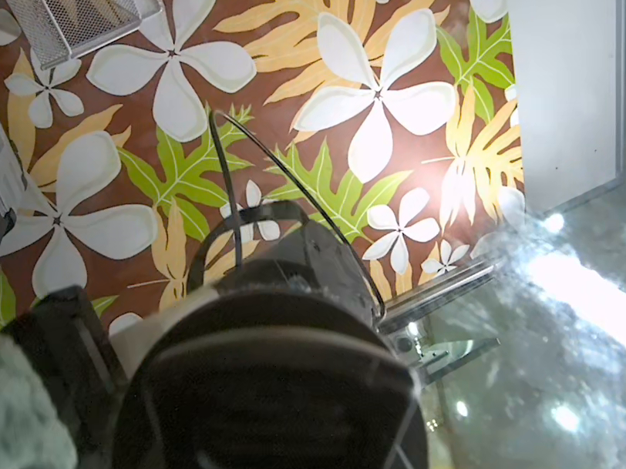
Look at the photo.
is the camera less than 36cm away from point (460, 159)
No
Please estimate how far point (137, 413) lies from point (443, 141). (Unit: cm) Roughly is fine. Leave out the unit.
84
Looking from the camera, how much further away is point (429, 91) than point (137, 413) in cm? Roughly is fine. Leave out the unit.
74
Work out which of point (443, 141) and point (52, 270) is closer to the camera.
point (52, 270)
